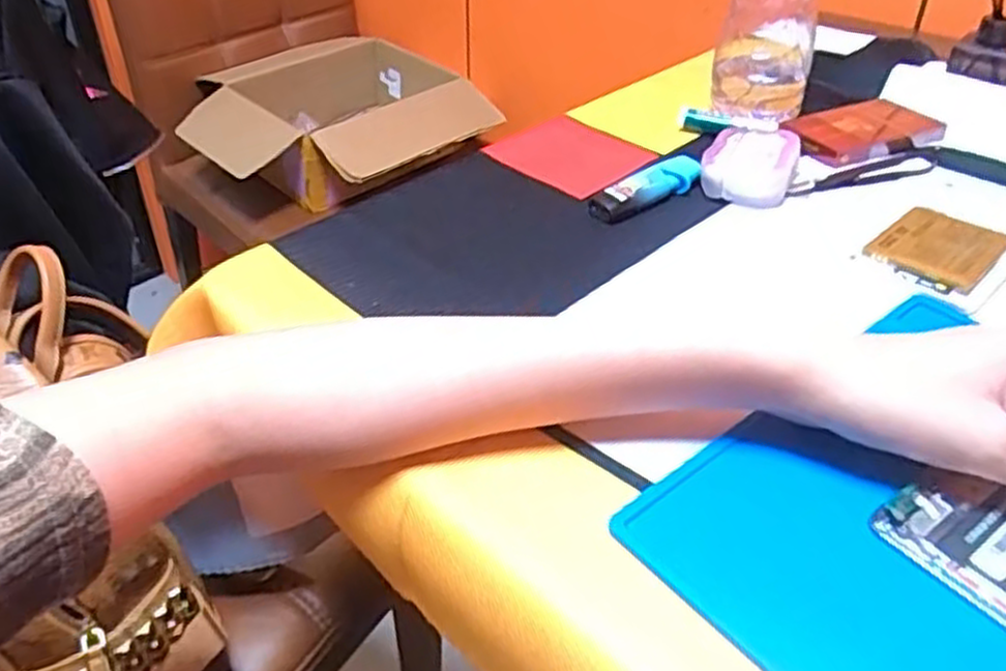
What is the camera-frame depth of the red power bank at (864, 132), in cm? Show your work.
Edges: (805, 153), (939, 121)
True size across the line of sight ≈ 9.6 cm
Size in pixels = √((939 − 805)² + (153 − 121)²) = 138 px
Focal length ≈ 800 px
Distance = focal length × true size / size in pixels = 800 × 9.6 / 138 = 55.7 cm
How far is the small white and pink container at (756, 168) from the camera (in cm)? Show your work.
Edges: (700, 166), (797, 166)
True size across the line of sight ≈ 6.1 cm
Size in pixels = 797 − 700 = 97 px
Distance = focal length × true size / size in pixels = 800 × 6.1 / 97 = 50.3 cm
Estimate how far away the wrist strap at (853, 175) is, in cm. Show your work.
Edges: (788, 191), (936, 158)
True size across the line of sight ≈ 9.7 cm
Size in pixels = √((936 − 788)² + (191 − 158)²) = 152 px
Distance = focal length × true size / size in pixels = 800 × 9.7 / 152 = 51.1 cm
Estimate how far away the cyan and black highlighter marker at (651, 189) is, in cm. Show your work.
Edges: (589, 211), (700, 165)
True size across the line of sight ≈ 7.5 cm
Size in pixels = √((700 − 589)² + (211 − 165)²) = 120 px
Distance = focal length × true size / size in pixels = 800 × 7.5 / 120 = 50.0 cm
